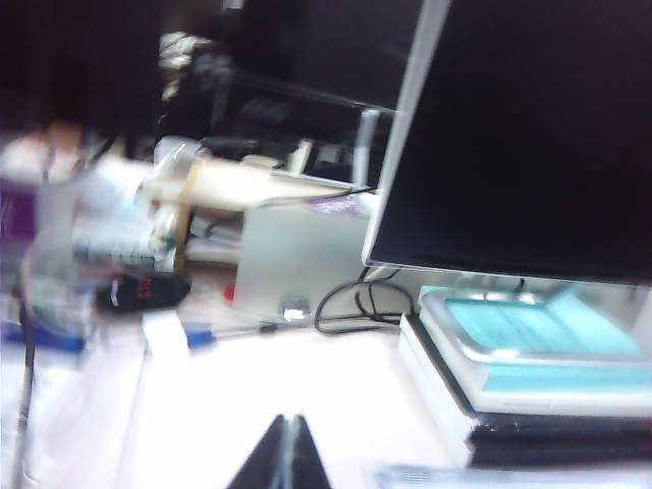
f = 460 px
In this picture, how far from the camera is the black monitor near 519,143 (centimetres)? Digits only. 43.0
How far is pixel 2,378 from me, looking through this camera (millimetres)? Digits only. 420
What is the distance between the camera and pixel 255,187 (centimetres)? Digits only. 71.1
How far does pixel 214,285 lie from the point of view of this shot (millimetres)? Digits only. 676
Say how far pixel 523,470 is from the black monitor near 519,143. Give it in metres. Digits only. 0.332
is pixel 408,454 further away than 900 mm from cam No
